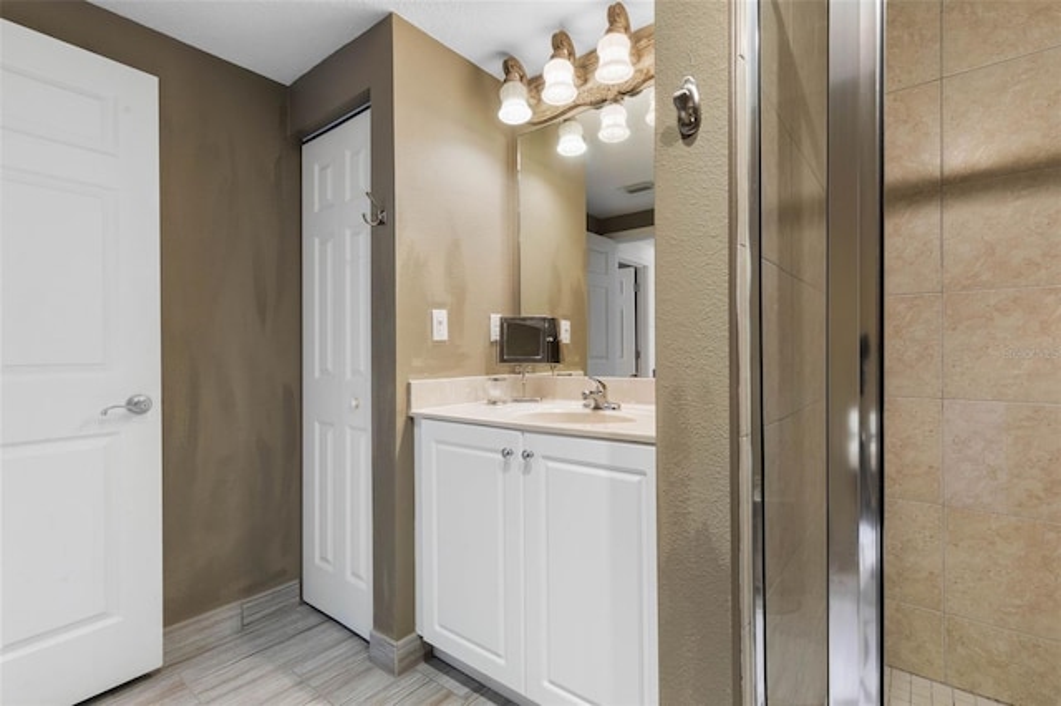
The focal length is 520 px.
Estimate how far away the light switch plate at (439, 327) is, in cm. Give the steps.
Edge pixels: (439, 308), (440, 342)
Physical size ≈ 11.9 cm
Size in pixels = √((440 - 439)² + (342 - 308)²) = 34 px
Distance from the camera = focal length · physical size / size in pixels = 520 · 11.9 / 34 = 182.0 cm
